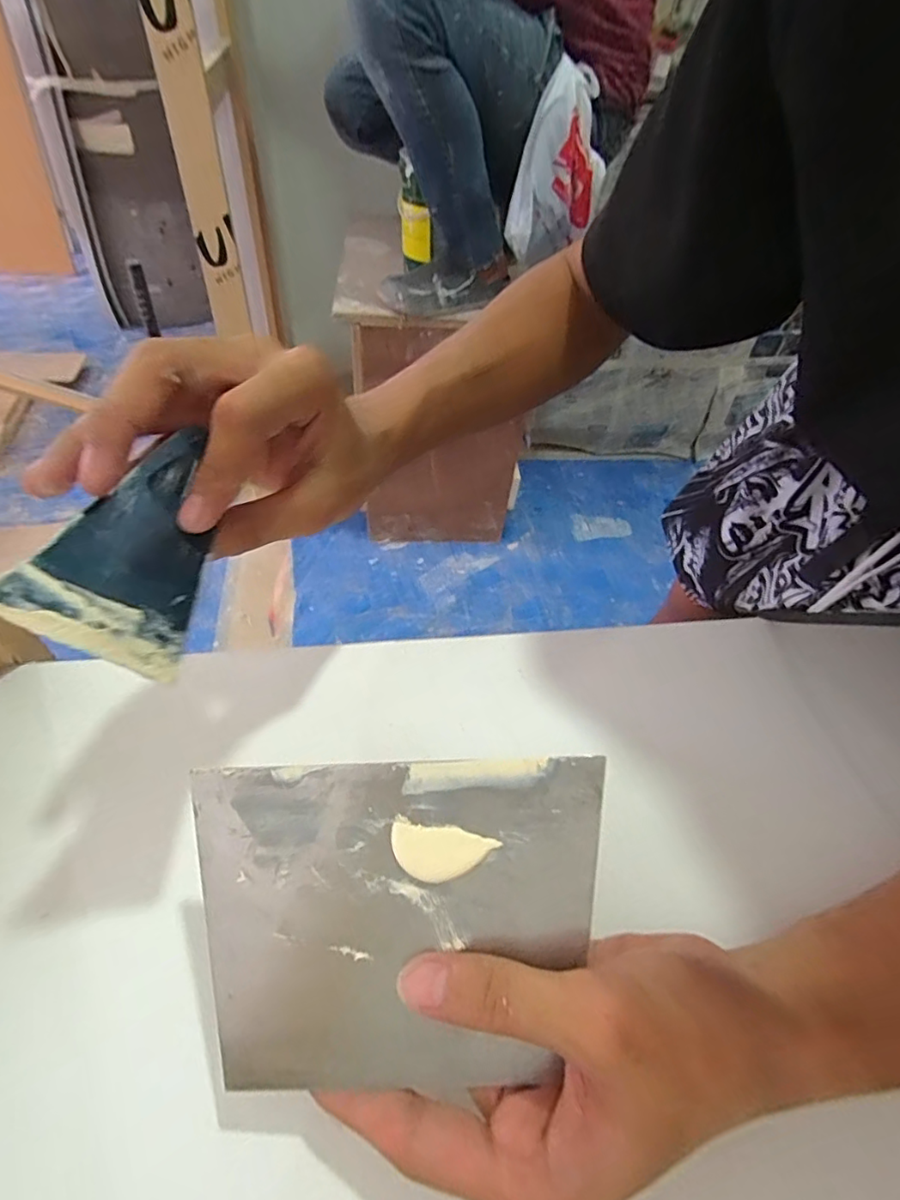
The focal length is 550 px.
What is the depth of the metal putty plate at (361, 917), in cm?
18.6
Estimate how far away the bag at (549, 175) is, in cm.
93.2
